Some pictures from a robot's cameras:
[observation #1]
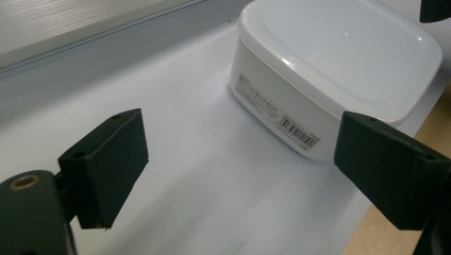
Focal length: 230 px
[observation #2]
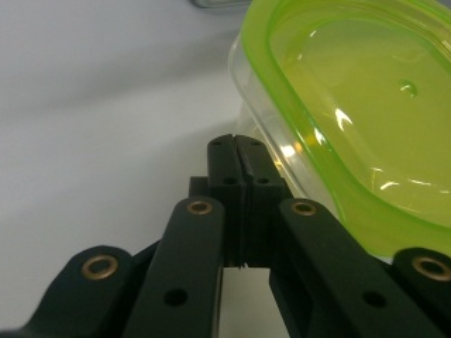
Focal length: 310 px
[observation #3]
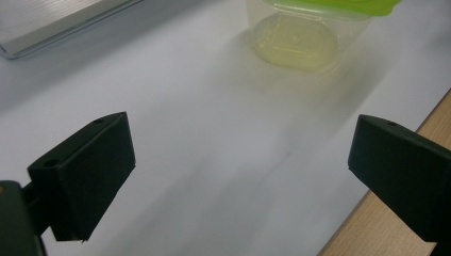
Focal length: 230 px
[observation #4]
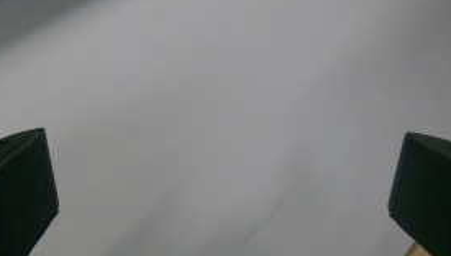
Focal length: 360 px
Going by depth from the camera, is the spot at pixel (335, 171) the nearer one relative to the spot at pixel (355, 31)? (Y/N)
Y
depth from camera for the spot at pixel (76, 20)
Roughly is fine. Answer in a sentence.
Looking through the camera, the spot at pixel (76, 20) is about 188 mm away.
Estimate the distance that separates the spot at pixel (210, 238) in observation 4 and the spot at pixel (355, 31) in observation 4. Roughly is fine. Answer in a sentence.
distance from the spot at pixel (210, 238) in observation 4 to the spot at pixel (355, 31) in observation 4 is roughly 140 mm
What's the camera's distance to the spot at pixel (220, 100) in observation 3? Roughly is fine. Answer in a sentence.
In camera coordinates, the spot at pixel (220, 100) in observation 3 has a depth of 158 mm.
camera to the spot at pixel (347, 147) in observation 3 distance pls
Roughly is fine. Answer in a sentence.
The camera sees the spot at pixel (347, 147) in observation 3 at a depth of 142 mm.
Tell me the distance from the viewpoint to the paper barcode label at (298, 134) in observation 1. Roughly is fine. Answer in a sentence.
The depth of the paper barcode label at (298, 134) in observation 1 is 158 mm.
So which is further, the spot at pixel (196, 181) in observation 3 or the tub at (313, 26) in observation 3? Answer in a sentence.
In terms of distance to the camera, between the spot at pixel (196, 181) in observation 3 and the tub at (313, 26) in observation 3 the larger belongs to the tub at (313, 26) in observation 3.
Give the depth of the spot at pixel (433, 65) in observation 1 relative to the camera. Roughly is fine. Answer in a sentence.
Along the camera's viewing axis, the spot at pixel (433, 65) in observation 1 is 151 mm out.
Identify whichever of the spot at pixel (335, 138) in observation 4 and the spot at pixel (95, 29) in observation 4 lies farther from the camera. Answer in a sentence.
Measured from the camera, the farther of the spot at pixel (335, 138) in observation 4 and the spot at pixel (95, 29) in observation 4 is the spot at pixel (95, 29) in observation 4.
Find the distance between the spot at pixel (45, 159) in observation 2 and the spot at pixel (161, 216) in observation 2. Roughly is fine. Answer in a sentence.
The real-world distance between the spot at pixel (45, 159) in observation 2 and the spot at pixel (161, 216) in observation 2 is approximately 47 mm.
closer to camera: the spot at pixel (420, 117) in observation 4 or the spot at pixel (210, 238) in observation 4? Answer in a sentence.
When the spot at pixel (420, 117) in observation 4 and the spot at pixel (210, 238) in observation 4 are compared by distance to the camera, the closer is the spot at pixel (210, 238) in observation 4.
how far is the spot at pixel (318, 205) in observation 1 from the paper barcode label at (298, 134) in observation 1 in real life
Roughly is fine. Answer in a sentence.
The Euclidean distance from the paper barcode label at (298, 134) in observation 1 to the spot at pixel (318, 205) in observation 1 measures 49 mm.
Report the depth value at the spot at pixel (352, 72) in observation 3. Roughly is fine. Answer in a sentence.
The distance from the camera to the spot at pixel (352, 72) in observation 3 comes out to 175 mm.
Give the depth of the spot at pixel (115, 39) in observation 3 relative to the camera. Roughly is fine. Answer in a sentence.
From where the picture was taken, the spot at pixel (115, 39) in observation 3 is about 188 mm away.
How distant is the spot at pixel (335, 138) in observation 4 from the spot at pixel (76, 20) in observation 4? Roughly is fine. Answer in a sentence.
The 3D distance between the spot at pixel (76, 20) in observation 4 and the spot at pixel (335, 138) in observation 4 comes to 145 mm.
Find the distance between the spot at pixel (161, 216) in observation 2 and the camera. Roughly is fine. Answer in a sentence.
The spot at pixel (161, 216) in observation 2 has a depth from the camera of 112 mm.
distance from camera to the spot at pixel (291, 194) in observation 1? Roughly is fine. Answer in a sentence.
From where the picture was taken, the spot at pixel (291, 194) in observation 1 is about 153 mm away.
